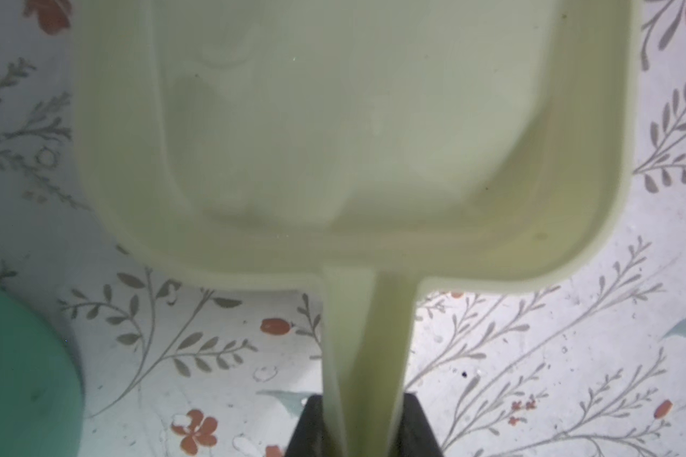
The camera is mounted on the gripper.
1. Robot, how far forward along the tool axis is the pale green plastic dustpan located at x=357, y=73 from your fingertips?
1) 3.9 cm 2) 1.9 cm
1
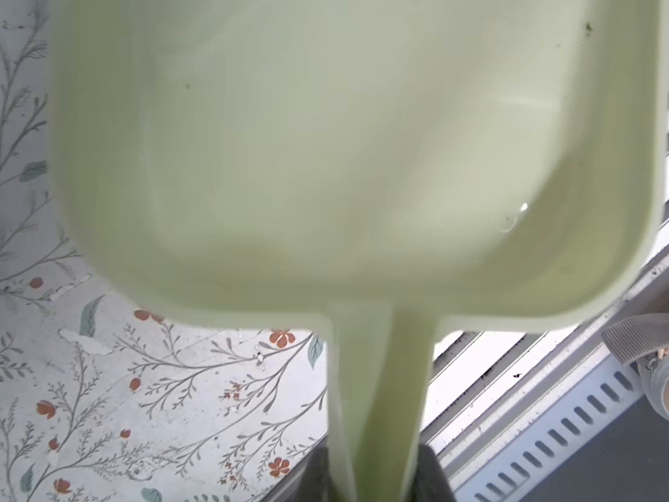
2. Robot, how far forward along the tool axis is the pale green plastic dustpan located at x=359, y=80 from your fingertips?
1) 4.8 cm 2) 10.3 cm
1
